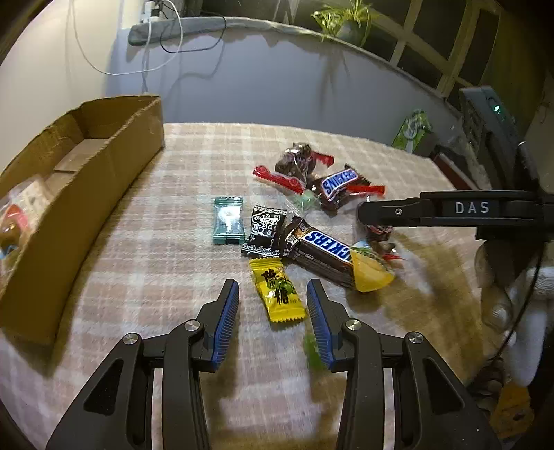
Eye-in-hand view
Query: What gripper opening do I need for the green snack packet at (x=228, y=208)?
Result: 2.2 centimetres
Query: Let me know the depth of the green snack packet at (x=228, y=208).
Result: 17.7 centimetres
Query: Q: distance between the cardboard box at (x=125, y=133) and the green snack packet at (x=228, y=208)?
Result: 11.5 centimetres
